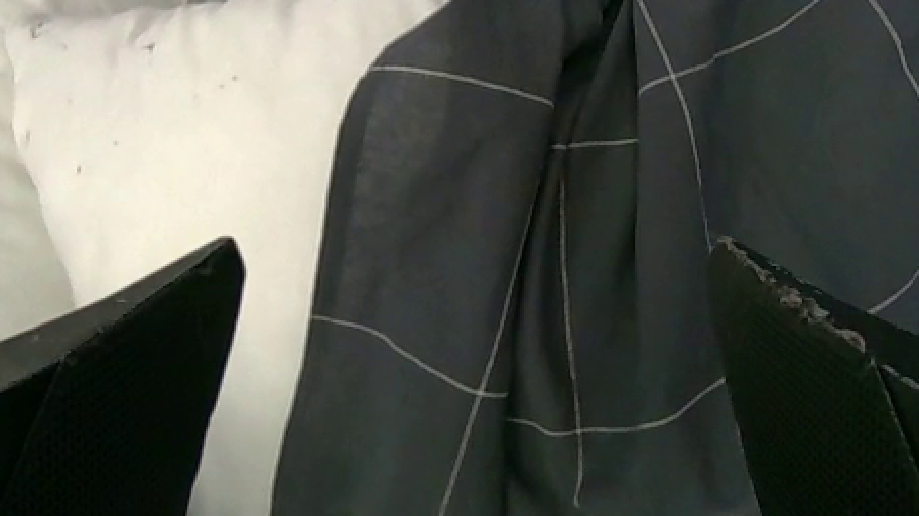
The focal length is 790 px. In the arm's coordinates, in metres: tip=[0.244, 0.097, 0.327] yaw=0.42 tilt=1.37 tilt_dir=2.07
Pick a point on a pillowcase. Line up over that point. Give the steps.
Pillowcase: pixel (754, 57)
Going straight down, the gripper lands at: (604, 379)
Error right in the picture ~ 0.062 m
Error up in the picture ~ 0.098 m
Picture right, in the arm's axes = (cos(yaw), sin(yaw)) = (cos(0.42), sin(0.42)) = (0.913, 0.408)
Picture up, in the arm's axes = (-sin(yaw), cos(yaw)) = (-0.408, 0.913)
Move = error right * picture right + error up * picture up = 0.062 * (0.913, 0.408) + 0.098 * (-0.408, 0.913) = (0.017, 0.115) m
Target = tip + move = (0.244, 0.097) + (0.017, 0.115) = (0.261, 0.212) m
Distance to move = sqrt(0.017**2 + 0.115**2) = 0.116 m
Lined up already (within 0.02 m)? 0.116 >= 0.02, so no
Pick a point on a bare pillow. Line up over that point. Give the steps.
Bare pillow: pixel (192, 160)
Going straight down, the gripper lands at: (604, 379)
Error right in the picture ~ -0.171 m
Error up in the picture ~ 0.100 m
Picture right, in the arm's axes = (cos(yaw), sin(yaw)) = (cos(0.42), sin(0.42)) = (0.913, 0.408)
Picture up, in the arm's axes = (-sin(yaw), cos(yaw)) = (-0.408, 0.913)
Move = error right * picture right + error up * picture up = -0.171 * (0.913, 0.408) + 0.100 * (-0.408, 0.913) = (-0.197, 0.022) m
Target = tip + move = (0.244, 0.097) + (-0.197, 0.022) = (0.047, 0.119) m
Distance to move = sqrt((-0.197)**2 + 0.022**2) = 0.198 m
Lined up already (within 0.02 m)? 0.198 >= 0.02, so no
